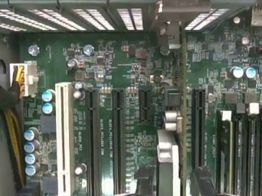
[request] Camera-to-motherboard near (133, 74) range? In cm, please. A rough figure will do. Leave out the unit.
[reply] 23
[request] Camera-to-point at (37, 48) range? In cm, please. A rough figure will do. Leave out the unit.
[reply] 24
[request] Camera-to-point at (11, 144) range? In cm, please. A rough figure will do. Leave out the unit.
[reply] 23
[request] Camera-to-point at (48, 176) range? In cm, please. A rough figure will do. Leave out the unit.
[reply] 24
